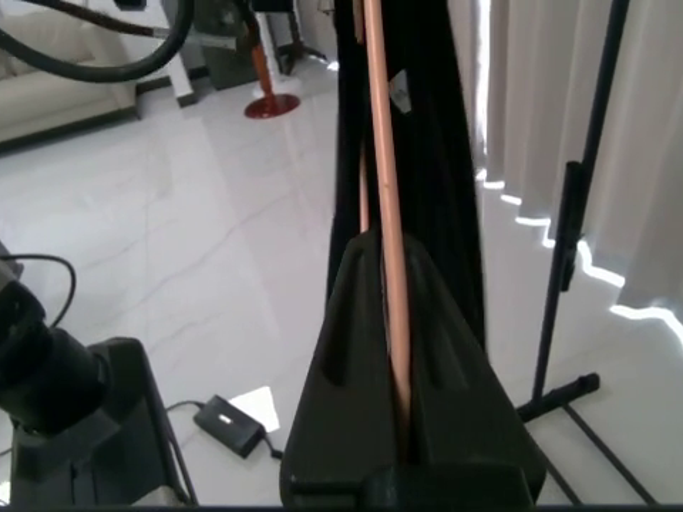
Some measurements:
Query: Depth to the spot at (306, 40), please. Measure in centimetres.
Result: 364.4 cm
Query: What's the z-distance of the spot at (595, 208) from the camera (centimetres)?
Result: 147.2 cm
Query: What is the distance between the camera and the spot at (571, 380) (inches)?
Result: 49.5 in
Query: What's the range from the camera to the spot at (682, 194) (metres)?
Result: 1.134 m
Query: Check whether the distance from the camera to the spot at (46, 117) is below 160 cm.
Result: No
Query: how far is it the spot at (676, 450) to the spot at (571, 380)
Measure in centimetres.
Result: 27.3 cm
